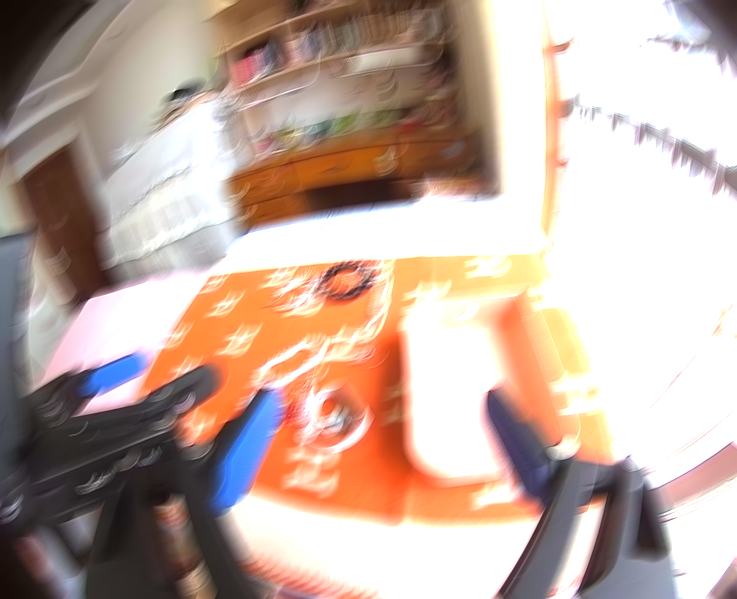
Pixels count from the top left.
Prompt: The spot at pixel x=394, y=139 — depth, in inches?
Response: 40.9 inches

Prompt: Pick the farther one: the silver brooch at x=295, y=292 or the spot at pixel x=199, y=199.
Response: the spot at pixel x=199, y=199

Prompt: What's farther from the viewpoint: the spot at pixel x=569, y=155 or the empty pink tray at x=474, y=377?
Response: the spot at pixel x=569, y=155

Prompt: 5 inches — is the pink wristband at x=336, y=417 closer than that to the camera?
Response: no

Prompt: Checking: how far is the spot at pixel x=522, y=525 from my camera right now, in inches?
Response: 6.6 inches

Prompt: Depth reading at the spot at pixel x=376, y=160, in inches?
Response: 43.6 inches

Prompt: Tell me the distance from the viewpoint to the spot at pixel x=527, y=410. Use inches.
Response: 9.6 inches

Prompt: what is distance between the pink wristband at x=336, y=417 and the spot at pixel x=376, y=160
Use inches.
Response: 44.9 inches

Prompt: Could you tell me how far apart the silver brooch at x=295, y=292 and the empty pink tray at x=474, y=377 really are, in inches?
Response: 12.3 inches

